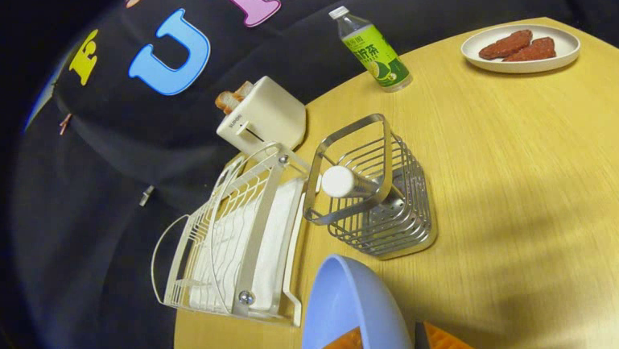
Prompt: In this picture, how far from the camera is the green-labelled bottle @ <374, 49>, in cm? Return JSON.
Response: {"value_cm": 38.8}

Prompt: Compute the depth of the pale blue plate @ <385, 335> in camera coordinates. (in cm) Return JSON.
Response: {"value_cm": 8.7}

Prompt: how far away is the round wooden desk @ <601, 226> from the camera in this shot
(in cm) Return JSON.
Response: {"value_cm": 10.2}

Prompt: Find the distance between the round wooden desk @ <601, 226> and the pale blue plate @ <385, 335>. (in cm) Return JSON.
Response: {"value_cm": 19.3}

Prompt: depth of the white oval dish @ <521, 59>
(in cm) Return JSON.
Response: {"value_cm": 25.4}

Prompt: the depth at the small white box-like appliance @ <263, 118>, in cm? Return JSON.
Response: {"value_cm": 51.2}

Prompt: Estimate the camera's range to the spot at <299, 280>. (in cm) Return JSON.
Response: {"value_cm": 32.4}

